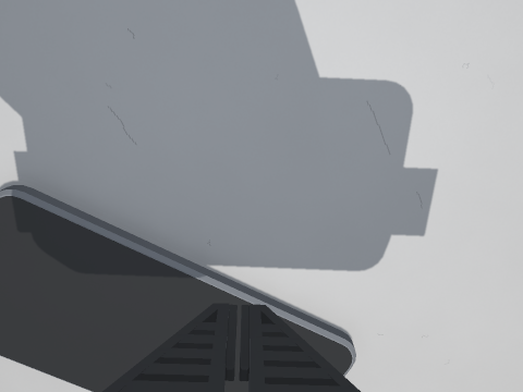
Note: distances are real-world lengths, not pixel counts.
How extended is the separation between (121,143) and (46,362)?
9.9cm

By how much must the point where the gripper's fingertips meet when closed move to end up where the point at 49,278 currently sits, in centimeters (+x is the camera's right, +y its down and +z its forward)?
(-7.5, 0.0, 4.2)

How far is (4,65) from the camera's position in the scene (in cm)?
13.6

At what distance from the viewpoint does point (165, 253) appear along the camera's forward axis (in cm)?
15.7

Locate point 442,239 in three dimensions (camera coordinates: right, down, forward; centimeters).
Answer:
(7.0, 1.7, 16.2)

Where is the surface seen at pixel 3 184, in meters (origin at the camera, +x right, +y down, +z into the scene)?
(-0.096, -0.004, 0.151)

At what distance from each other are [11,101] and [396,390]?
19.6 cm

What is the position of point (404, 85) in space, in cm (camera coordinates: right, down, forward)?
(4.8, -3.8, 14.1)

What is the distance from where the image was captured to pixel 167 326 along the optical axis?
0.164 metres

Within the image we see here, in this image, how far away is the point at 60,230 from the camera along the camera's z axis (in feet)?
0.487

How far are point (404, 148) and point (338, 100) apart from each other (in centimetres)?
3.0

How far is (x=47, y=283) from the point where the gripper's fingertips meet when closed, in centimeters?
8.7

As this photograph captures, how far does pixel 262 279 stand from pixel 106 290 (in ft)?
0.200

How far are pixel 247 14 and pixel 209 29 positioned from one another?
0.013 meters

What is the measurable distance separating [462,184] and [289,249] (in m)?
0.069

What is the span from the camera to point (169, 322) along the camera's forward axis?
16.3 cm

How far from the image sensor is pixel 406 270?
0.166m

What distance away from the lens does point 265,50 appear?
136 mm

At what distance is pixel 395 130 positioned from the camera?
0.146m

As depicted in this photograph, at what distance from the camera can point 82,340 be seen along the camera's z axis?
0.165 m
